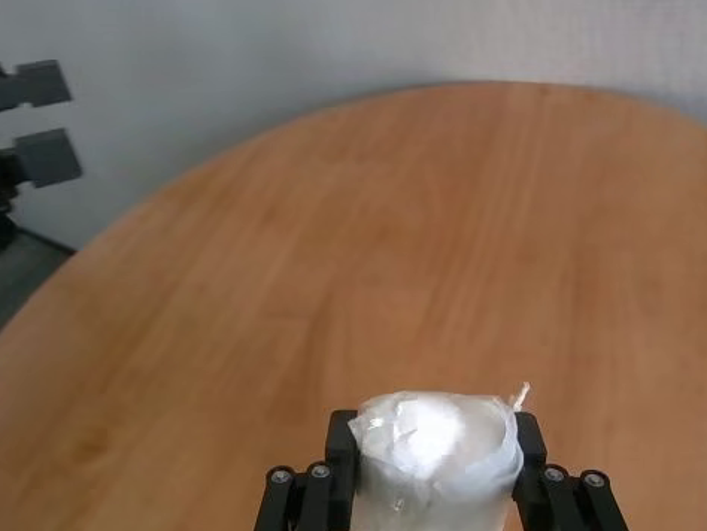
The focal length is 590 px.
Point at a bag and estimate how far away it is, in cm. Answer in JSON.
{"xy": [431, 469], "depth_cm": 13.8}
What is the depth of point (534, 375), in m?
0.308
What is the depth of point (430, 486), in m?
0.137
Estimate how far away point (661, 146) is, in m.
0.399
